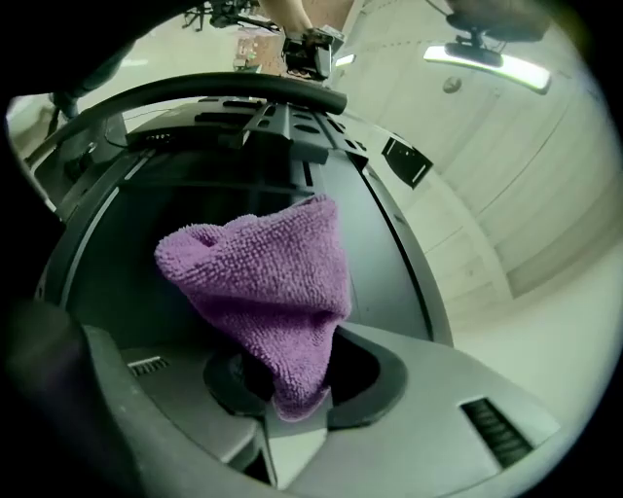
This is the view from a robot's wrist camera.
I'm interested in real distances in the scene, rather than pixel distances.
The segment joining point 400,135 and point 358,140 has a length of 1.11 m.
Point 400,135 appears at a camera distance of 1.51 m.
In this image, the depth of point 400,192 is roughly 1.66 m.
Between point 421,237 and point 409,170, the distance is 1.35 m.
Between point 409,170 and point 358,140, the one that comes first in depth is point 409,170.
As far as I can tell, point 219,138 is 0.23 m from the camera.
